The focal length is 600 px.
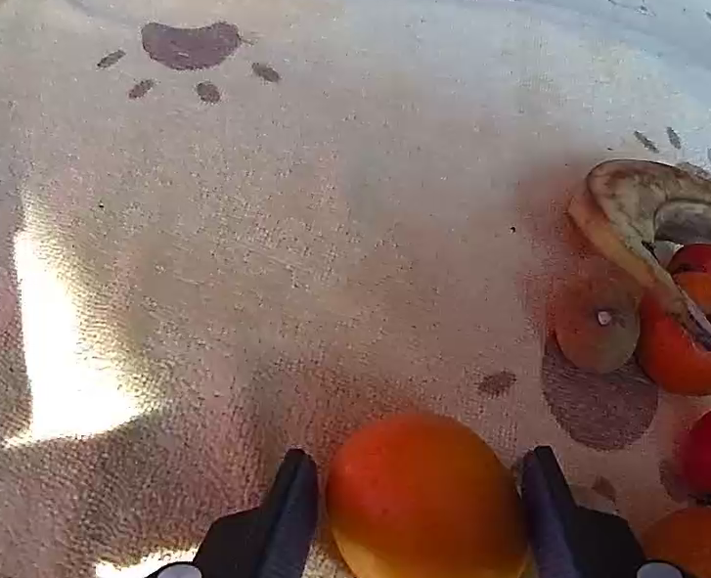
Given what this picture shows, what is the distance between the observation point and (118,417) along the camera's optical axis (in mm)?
129

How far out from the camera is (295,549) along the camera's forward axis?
3.91 inches

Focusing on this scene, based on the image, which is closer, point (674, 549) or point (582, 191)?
point (674, 549)

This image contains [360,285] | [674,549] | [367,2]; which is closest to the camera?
[674,549]

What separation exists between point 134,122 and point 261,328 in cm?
9.1

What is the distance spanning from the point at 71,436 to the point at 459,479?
8.5cm

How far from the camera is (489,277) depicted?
0.182 meters

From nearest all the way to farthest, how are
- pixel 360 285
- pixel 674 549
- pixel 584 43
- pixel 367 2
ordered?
pixel 674 549
pixel 360 285
pixel 367 2
pixel 584 43

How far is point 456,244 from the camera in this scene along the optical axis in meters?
0.187

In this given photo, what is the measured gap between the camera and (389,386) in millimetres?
153

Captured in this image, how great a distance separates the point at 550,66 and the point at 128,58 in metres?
0.188

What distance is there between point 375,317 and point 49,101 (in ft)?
0.459

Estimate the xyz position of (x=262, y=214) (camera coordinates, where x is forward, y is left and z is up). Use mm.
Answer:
(177, 28, 22)

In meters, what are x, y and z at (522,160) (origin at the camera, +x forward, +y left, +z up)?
(0.222, -0.063, 0.050)

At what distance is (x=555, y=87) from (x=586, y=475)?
18.2cm

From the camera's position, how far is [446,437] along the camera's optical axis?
112 millimetres

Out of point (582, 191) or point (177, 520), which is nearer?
point (177, 520)

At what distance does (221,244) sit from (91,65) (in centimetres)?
10.4

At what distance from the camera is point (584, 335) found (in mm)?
157

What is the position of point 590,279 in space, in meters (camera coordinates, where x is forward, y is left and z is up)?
(0.164, -0.067, 0.003)

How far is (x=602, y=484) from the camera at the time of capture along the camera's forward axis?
0.147 m

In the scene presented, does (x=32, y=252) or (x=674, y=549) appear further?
(x=32, y=252)

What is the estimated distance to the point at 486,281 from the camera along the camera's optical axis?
0.594ft
